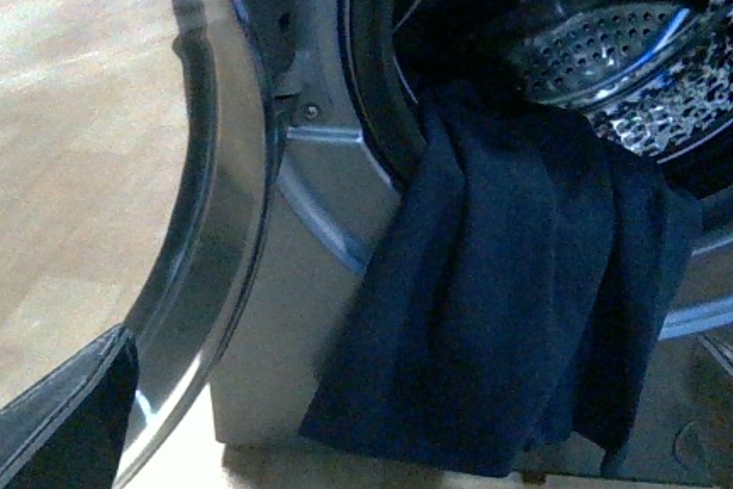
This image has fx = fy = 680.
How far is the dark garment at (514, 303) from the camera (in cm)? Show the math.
True size ≈ 20.7 cm
Edge pixels: (376, 250), (648, 355)
Apparent size = √((648 - 376)² + (355 - 250)²) = 292 px
Depth = focal length × true size / apparent size = 680 × 20.7 / 292 = 48.2 cm
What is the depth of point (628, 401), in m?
0.500
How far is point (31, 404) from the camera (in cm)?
7.7
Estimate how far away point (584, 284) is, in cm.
47.2
